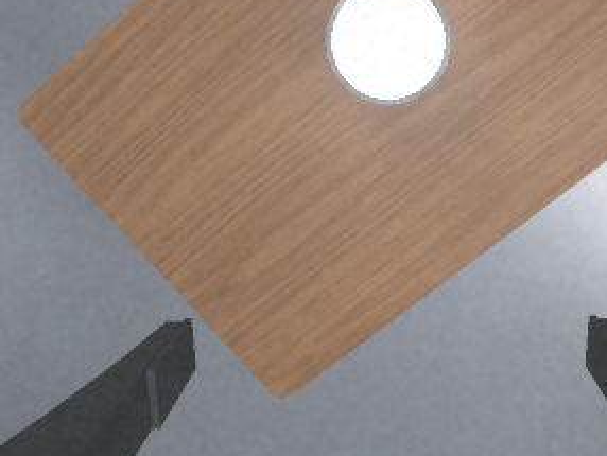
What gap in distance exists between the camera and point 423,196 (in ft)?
1.489

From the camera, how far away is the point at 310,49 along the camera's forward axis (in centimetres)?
43.6

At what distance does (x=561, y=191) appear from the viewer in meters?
0.434

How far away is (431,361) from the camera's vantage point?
0.494 meters

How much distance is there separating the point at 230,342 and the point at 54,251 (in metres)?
0.166

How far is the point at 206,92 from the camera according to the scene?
0.459 metres

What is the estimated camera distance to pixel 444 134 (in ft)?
1.433

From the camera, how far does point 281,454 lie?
54.3cm

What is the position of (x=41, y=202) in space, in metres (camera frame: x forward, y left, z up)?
(0.509, 0.212, 0.023)

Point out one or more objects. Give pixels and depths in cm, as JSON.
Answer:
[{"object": "can", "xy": [389, 41], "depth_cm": 32.1}]

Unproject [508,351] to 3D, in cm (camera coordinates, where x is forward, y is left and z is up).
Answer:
(48.0, -17.6, -10.5)

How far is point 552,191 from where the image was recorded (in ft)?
1.427
